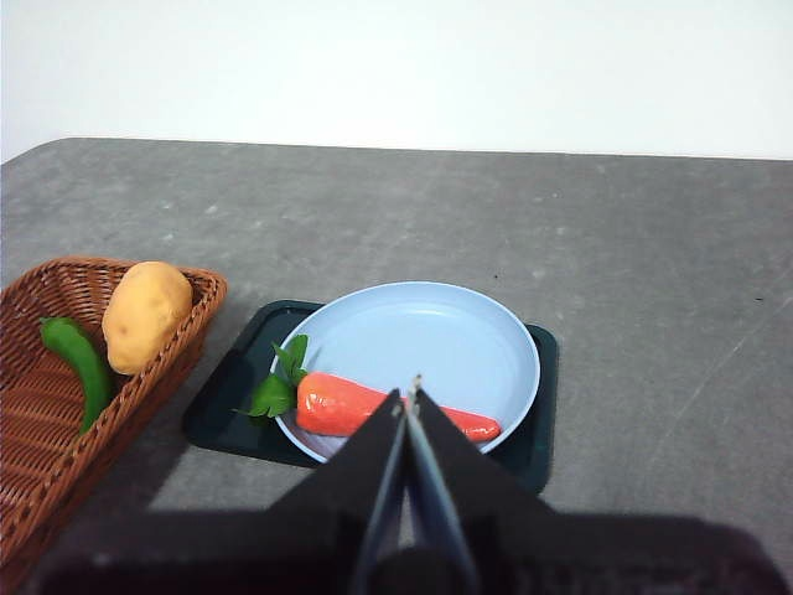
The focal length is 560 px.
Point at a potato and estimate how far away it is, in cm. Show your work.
Pixel: (153, 296)
Edge pixels: (108, 357), (176, 269)
Size in the image = sqrt((176 - 108)^2 + (357 - 269)^2) = 111 px
True size: about 8.2 cm
Depth = focal length * true size / size in the image = 560 * 8.2 / 111 = 41.4 cm
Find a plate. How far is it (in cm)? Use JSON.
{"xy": [381, 335], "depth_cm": 46.5}
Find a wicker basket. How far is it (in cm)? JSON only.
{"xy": [40, 434], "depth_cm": 40.9}
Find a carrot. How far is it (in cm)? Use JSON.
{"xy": [335, 405], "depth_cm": 37.0}
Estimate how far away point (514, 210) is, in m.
0.636
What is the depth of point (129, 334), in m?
0.412
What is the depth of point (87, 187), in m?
0.765
